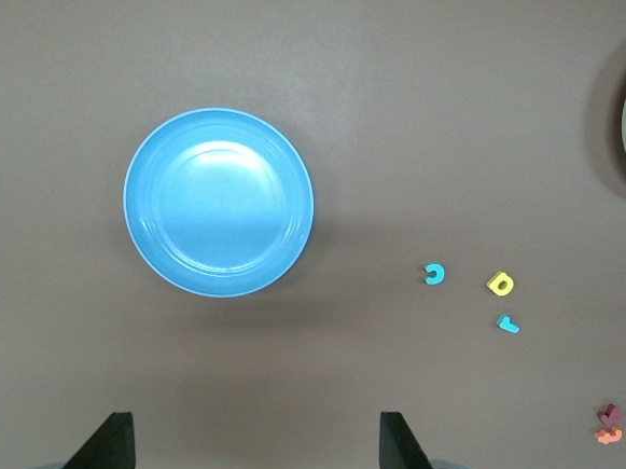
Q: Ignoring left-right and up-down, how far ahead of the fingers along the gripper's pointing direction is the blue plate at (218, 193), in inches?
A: Roughly 11.9 in ahead of the tips.
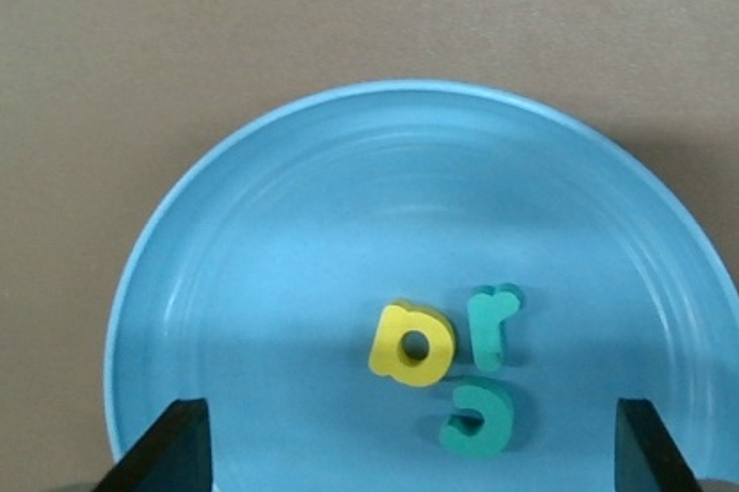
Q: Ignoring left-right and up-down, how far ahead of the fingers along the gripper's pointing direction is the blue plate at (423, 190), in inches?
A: Roughly 2.3 in ahead of the tips.
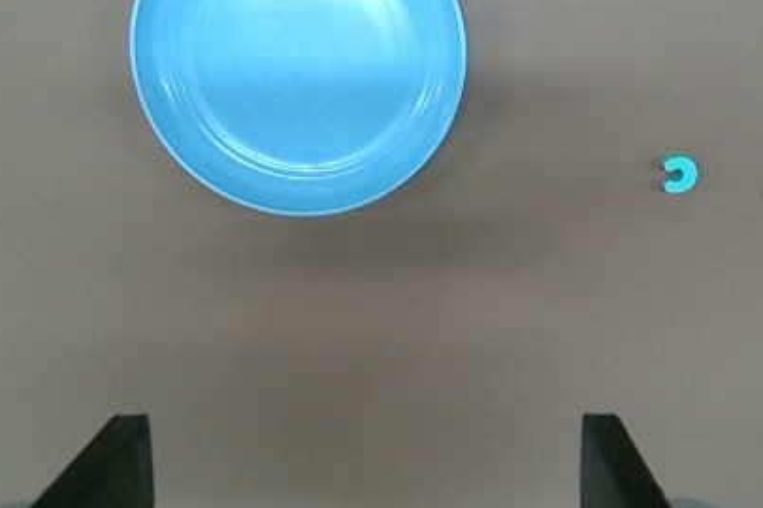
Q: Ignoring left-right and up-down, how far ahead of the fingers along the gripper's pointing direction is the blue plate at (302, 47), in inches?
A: Roughly 11.8 in ahead of the tips.
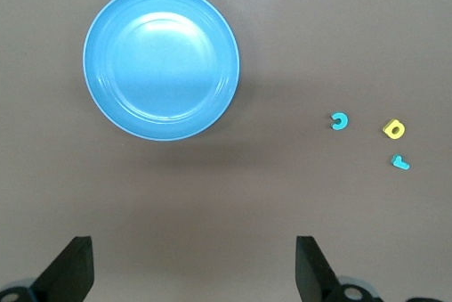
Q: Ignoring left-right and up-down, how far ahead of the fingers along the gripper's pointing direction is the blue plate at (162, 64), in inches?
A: Roughly 12.0 in ahead of the tips.
